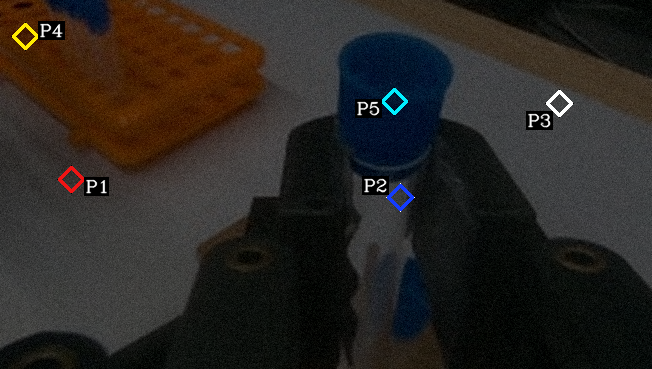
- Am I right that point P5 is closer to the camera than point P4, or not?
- Yes.
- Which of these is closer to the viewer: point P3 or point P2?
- Point P2.
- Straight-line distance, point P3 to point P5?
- Approximately 0.398 m.
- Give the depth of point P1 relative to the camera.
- Approximately 0.373 m.
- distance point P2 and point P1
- Approximately 0.336 m.
